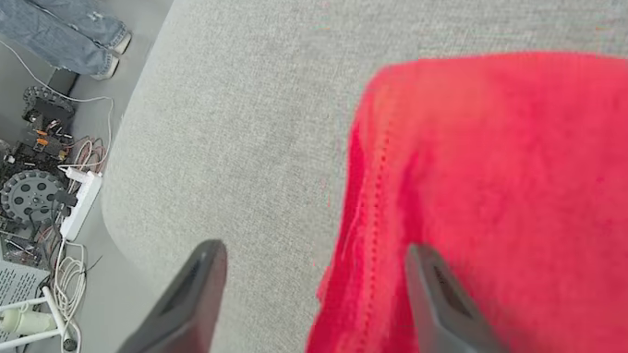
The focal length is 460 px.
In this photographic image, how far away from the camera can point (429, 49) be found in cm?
19.2

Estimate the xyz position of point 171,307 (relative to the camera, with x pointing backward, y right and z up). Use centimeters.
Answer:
(-8.0, -2.6, -2.4)

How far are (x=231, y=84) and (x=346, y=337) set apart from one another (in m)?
0.222

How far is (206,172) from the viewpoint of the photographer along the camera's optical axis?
0.299m

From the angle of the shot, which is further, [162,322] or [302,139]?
[302,139]

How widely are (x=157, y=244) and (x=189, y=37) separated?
17.6 centimetres

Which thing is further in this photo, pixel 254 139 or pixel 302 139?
pixel 254 139

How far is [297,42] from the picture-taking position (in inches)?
10.42

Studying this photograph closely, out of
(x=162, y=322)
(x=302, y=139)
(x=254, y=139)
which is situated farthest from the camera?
(x=254, y=139)

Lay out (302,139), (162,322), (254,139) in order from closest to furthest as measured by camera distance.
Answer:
(162,322)
(302,139)
(254,139)

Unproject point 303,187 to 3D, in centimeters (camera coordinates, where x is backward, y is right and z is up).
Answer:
(-22.4, -0.5, -0.6)

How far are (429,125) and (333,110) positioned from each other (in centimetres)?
10.1

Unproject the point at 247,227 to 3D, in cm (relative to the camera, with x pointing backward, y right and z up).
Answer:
(-25.1, -3.7, -2.9)

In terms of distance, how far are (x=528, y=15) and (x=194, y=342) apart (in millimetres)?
156

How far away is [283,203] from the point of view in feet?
0.761

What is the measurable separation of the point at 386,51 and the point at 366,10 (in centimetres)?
3.3

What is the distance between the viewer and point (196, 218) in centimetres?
29.2

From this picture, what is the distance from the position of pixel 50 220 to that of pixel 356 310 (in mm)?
2048

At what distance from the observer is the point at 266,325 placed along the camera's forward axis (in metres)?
0.220

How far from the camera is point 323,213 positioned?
0.209 metres

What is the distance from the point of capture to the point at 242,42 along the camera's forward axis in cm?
31.3

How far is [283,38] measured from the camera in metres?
0.278
